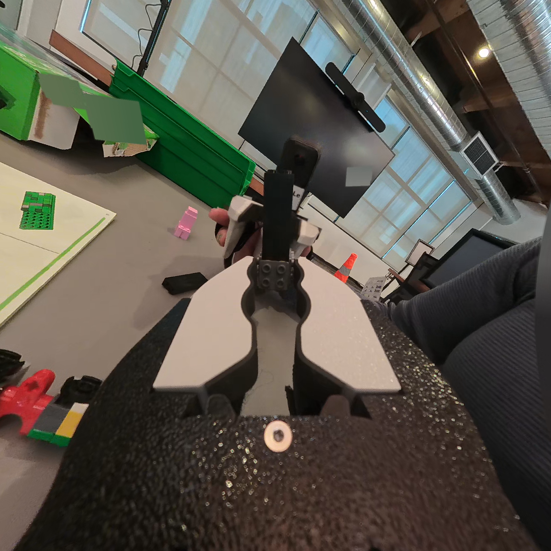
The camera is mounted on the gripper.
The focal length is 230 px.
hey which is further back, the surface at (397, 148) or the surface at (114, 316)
the surface at (397, 148)

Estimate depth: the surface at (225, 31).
3.11 m

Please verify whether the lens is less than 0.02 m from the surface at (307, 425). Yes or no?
no

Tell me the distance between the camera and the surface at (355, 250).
4.83 m

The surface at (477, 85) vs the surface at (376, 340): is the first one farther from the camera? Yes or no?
yes

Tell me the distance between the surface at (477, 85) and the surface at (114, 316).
4.37 m

